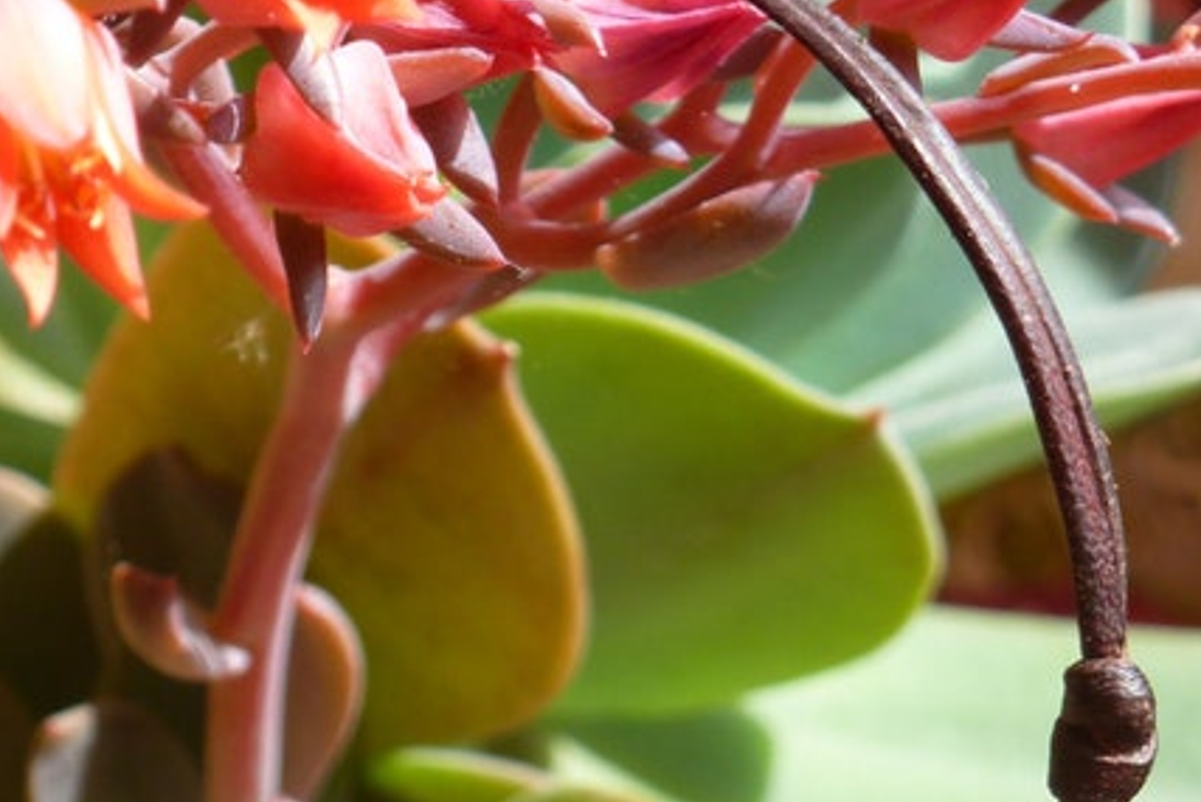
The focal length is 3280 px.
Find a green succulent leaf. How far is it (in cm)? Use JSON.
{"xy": [392, 499], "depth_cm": 21.4}
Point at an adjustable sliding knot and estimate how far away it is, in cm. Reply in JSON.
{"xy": [1103, 738], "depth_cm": 15.5}
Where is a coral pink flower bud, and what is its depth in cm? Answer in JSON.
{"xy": [43, 136], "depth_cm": 13.5}
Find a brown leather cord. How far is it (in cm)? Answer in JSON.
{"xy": [1050, 386], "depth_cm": 15.1}
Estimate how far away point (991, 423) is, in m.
0.234
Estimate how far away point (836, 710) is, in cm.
25.7
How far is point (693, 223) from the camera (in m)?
0.164
